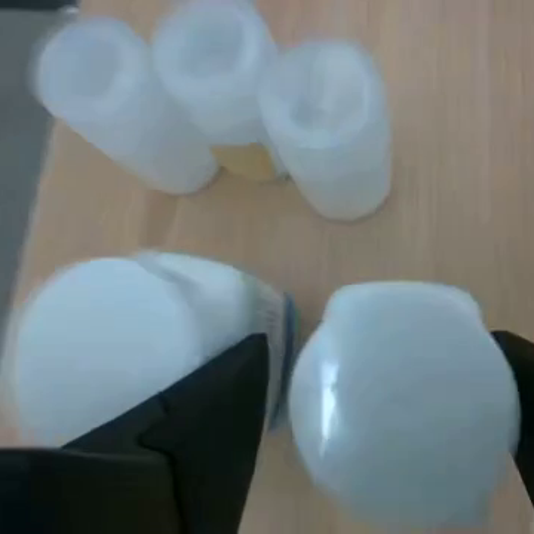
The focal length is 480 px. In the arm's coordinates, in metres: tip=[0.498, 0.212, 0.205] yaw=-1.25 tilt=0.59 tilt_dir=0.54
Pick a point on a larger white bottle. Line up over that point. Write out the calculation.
Larger white bottle: at (119, 356)
Spot straight below the gripper: (376, 356)
Error right in the image ≈ -0.047 m
Error up in the image ≈ -0.001 m
Image right, in the arm's axes = (cos(yaw), sin(yaw)) = (cos(-1.25), sin(-1.25)) = (0.315, -0.949)
Image up, in the arm's axes = (-sin(yaw), cos(yaw)) = (0.949, 0.315)
Move = error right × image right + error up × image up = -0.047 × (0.315, -0.949) + (-0.001) × (0.949, 0.315) = (-0.016, 0.044) m
New position = tip + move = (0.498, 0.212) + (-0.016, 0.044) = (0.482, 0.256) m
Length of the move = √((-0.016)² + 0.044²) = 0.047 m
Lined up before moving (within 0.02 m)? 0.047 ≥ 0.02, so no
